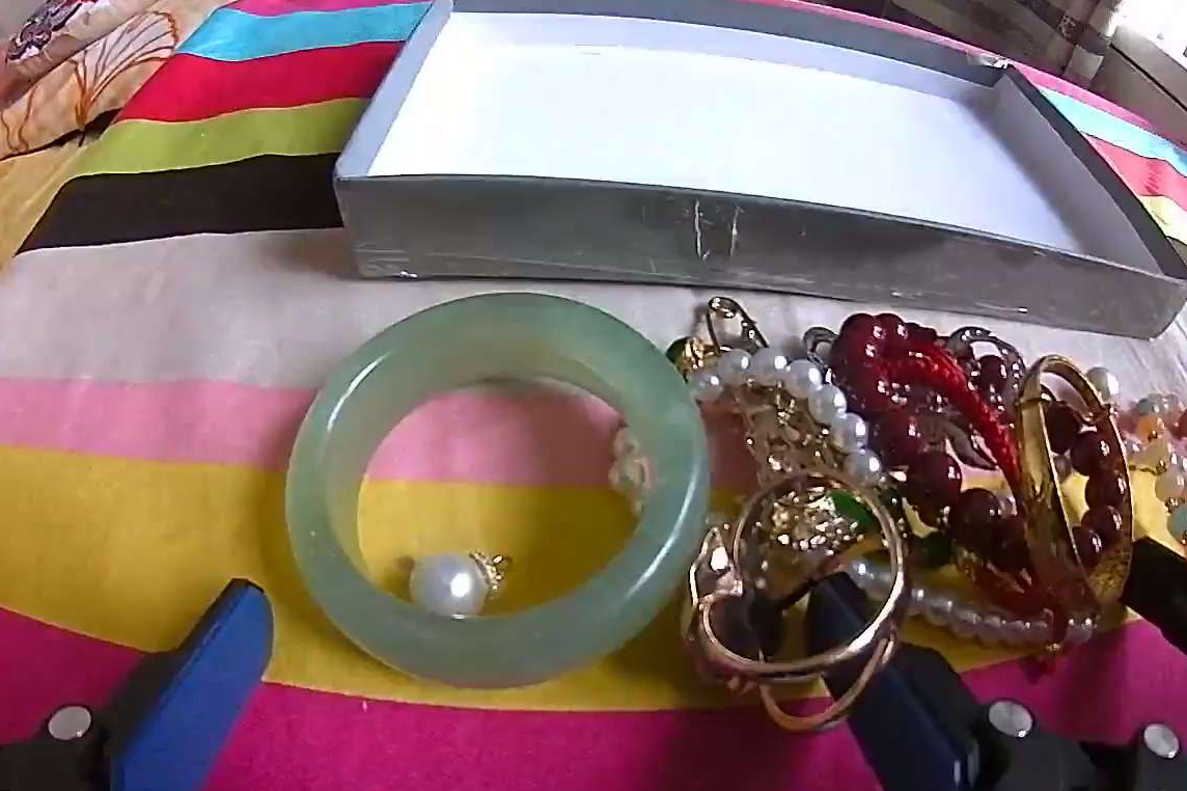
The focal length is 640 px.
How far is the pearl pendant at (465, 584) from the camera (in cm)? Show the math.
True size: about 1.6 cm
Opposite edges: (409, 584), (499, 584)
Size in the image = 499 - 409 = 90 px
Distance = focal length * true size / size in the image = 640 * 1.6 / 90 = 11.4 cm
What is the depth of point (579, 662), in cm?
9.2
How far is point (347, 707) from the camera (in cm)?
10.3
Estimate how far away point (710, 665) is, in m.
0.097
